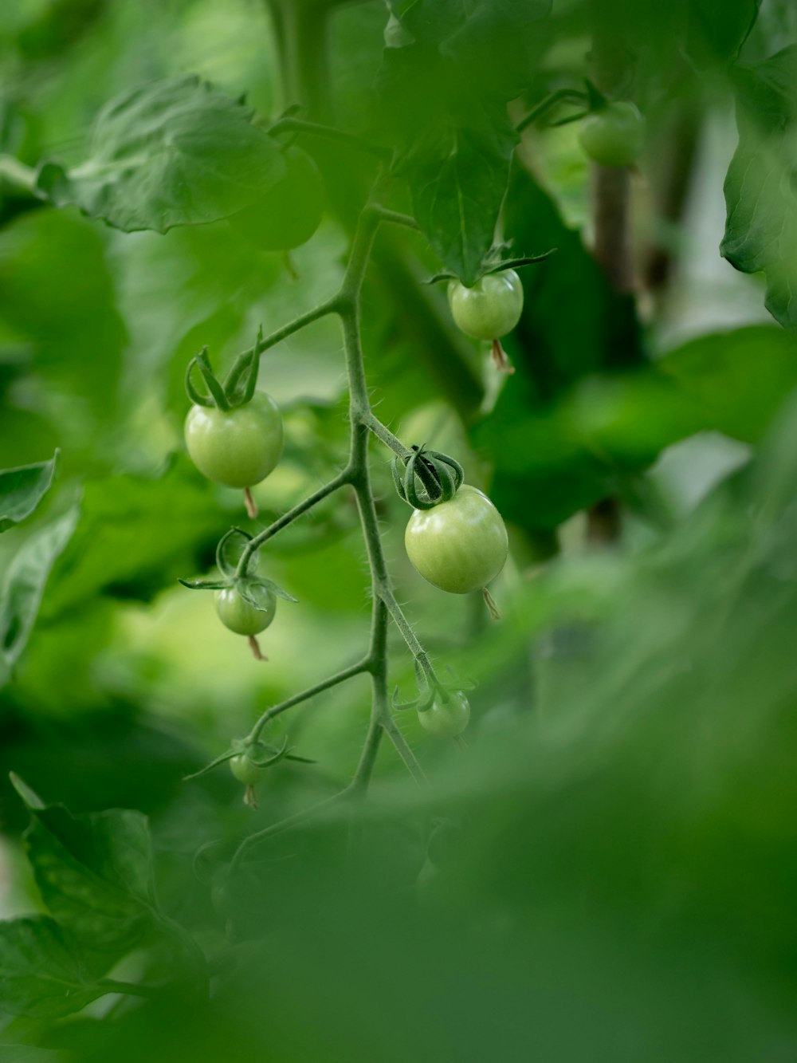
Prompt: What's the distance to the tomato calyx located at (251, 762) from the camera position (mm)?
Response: Maybe 382 millimetres.

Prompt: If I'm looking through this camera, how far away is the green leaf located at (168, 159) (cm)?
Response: Close to 38 centimetres.

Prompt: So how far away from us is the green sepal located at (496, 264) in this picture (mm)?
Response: Depth: 352 millimetres.

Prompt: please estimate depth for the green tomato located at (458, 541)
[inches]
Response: Its depth is about 13 inches.

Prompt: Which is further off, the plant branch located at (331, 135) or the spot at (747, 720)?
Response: The more distant is the plant branch located at (331, 135).

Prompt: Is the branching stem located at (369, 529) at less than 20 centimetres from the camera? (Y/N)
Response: N

